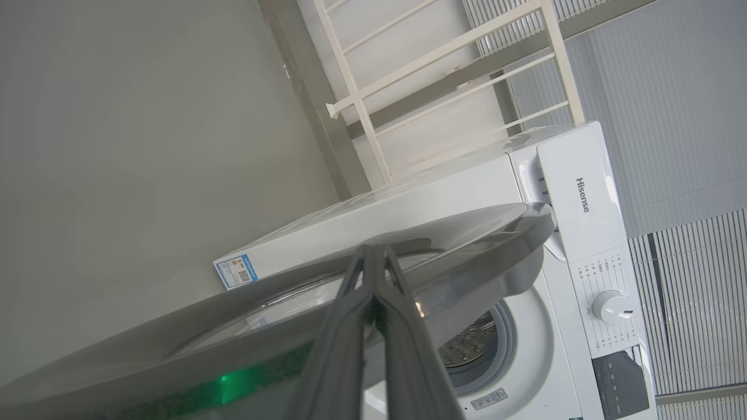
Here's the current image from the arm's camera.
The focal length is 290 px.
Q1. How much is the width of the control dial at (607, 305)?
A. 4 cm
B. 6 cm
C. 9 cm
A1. B.

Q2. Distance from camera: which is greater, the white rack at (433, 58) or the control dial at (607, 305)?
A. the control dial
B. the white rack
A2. B.

